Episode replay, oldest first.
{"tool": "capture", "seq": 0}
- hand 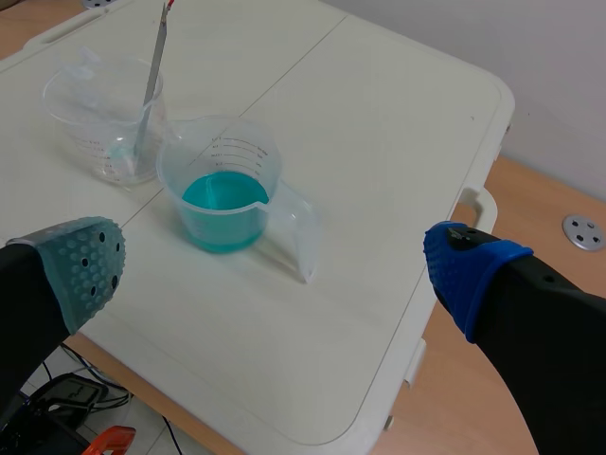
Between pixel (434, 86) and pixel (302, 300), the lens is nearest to pixel (302, 300).
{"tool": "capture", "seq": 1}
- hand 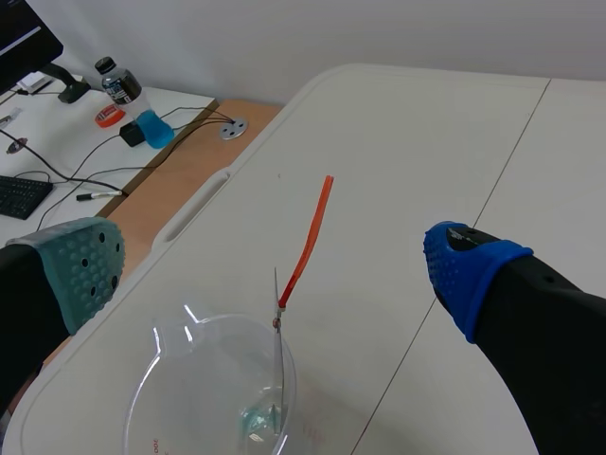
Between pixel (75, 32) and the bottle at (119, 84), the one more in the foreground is the bottle at (119, 84).
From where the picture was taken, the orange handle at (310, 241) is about 0.332 m away.
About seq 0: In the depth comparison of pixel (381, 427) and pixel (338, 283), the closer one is pixel (381, 427).
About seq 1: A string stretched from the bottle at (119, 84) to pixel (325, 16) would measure 0.466 m.
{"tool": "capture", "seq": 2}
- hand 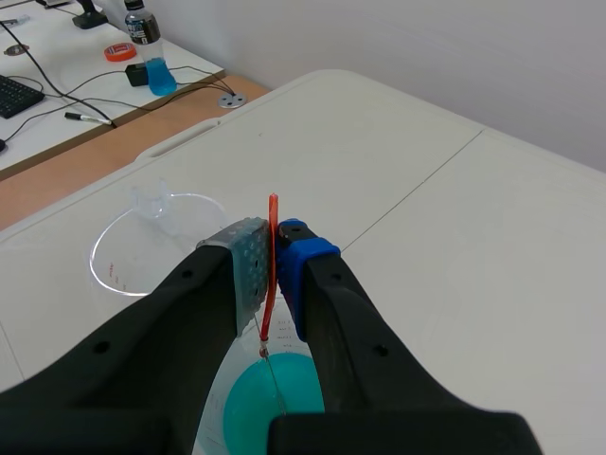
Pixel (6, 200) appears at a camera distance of 0.737 m.
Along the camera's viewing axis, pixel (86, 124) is 0.887 m out.
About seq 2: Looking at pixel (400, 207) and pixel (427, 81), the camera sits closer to pixel (400, 207).
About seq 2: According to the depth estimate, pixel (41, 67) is 1.111 m from the camera.
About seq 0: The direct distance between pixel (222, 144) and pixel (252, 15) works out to 0.317 m.
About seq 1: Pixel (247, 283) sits 0.329 m from the camera.
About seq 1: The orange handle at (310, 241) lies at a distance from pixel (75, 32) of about 1.281 m.
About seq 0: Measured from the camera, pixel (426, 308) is 0.343 m away.
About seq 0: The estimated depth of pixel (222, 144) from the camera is 0.321 m.
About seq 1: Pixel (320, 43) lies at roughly 0.672 m from the camera.
